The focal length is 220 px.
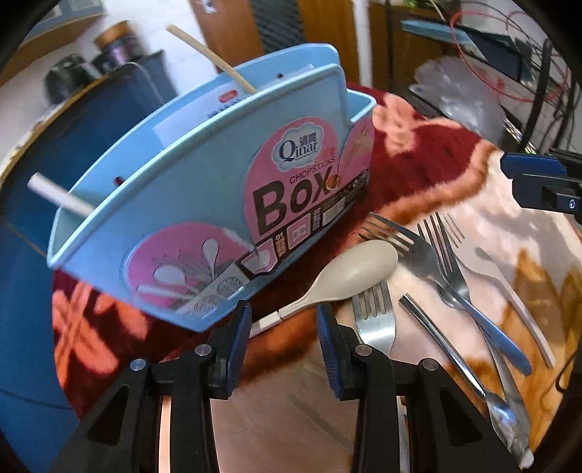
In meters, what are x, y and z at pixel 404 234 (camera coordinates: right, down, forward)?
(0.073, -0.009, 0.125)

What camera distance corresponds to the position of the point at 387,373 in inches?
2.39

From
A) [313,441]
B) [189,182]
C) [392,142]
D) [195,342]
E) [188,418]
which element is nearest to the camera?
[188,418]

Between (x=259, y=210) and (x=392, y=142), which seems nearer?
(x=259, y=210)

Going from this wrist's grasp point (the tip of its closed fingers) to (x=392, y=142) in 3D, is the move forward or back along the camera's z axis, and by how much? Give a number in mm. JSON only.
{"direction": "forward", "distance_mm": 71}

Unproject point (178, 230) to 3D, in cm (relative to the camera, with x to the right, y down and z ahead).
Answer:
(-3.9, -0.7, 7.6)

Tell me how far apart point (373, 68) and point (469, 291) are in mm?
1422

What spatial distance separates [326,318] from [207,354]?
56mm

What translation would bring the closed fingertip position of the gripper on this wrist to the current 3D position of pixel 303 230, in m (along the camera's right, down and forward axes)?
(0.010, -0.045, 0.002)

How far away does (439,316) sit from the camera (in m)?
0.110

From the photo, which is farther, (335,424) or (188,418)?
(335,424)

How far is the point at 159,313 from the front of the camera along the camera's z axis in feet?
0.333

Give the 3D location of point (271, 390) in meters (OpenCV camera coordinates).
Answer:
(-0.008, 0.079, 0.108)

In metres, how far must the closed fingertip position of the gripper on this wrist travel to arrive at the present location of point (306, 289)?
0.017

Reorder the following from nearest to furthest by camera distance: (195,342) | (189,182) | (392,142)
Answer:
(189,182) < (195,342) < (392,142)

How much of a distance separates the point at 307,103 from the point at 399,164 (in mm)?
136

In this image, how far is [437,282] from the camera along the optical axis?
11.7 cm

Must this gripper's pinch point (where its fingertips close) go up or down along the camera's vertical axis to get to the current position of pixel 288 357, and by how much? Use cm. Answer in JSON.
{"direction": "down", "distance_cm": 2.6}

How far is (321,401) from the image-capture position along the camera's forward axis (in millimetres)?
100

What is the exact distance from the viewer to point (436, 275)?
0.118 m

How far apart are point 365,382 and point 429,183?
16.8cm

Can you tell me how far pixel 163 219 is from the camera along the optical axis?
0.225 ft

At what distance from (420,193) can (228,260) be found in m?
0.153

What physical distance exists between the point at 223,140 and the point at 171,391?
0.088 meters

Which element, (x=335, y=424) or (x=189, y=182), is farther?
(x=335, y=424)

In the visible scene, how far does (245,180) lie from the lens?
0.082 metres

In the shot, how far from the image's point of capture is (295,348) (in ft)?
0.390
